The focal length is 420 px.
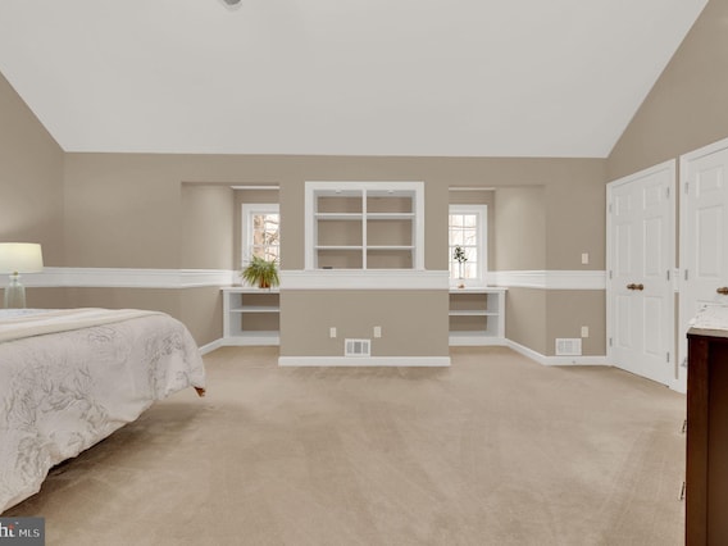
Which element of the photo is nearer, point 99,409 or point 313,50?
point 99,409

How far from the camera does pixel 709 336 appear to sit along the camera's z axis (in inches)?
47.2

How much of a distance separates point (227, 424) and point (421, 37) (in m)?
3.59

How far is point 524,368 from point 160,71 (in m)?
4.86

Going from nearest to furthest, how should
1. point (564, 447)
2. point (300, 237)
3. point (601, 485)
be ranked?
point (601, 485), point (564, 447), point (300, 237)

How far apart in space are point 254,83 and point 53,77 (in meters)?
1.98

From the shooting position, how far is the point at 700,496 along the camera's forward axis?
1.20 meters

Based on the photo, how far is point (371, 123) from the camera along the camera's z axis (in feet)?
14.8

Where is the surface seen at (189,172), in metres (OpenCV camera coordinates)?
(-2.02, -1.16, 4.82)

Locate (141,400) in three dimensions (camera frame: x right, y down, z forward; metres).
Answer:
(-1.35, 0.77, 2.53)

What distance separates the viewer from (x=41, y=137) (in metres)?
4.50

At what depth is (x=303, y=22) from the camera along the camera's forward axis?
143 inches

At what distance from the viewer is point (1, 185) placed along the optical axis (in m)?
4.00

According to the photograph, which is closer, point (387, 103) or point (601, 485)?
point (601, 485)

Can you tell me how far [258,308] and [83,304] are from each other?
7.13 ft

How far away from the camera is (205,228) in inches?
221

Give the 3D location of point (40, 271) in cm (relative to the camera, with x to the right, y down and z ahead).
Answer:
(-290, -2, 375)

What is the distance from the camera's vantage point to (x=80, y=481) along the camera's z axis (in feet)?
6.92

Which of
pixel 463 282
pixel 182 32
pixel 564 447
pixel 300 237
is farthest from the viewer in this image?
pixel 463 282

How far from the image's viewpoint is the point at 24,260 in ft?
11.9

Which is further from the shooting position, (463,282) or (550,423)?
(463,282)

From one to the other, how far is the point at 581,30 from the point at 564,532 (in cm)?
393

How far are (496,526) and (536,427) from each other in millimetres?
1284
